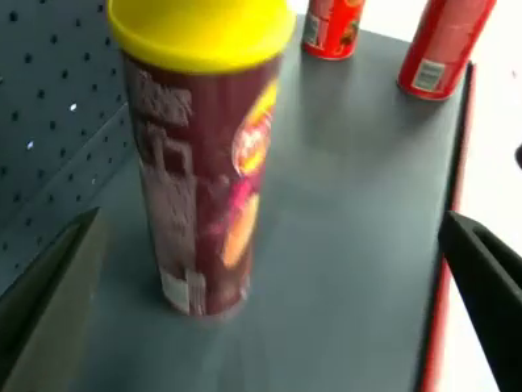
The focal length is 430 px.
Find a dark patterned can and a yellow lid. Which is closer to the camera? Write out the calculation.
Dark patterned can: at (339, 32), depth ≈ 49.1 cm
Yellow lid: at (184, 34), depth ≈ 14.7 cm
Comparison: 14.7 < 49.1
Closer to the camera: yellow lid
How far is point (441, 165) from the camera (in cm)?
40.4
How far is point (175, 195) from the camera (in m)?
0.206
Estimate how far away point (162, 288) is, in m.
0.298
